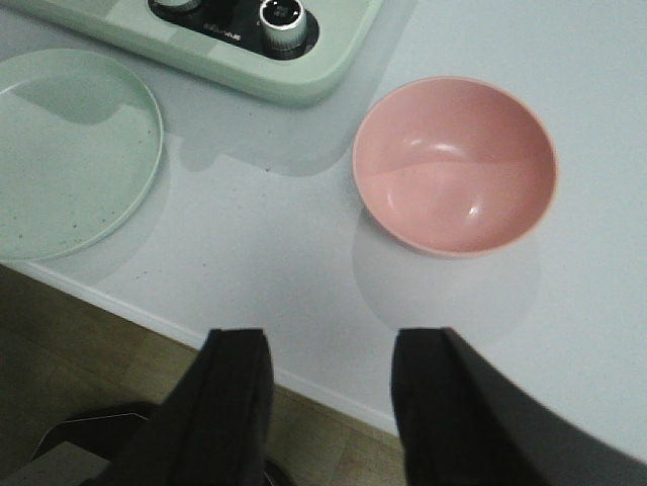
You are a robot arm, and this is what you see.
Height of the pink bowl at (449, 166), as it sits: 6.0 centimeters.
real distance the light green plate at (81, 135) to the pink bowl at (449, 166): 29.1 centimeters.
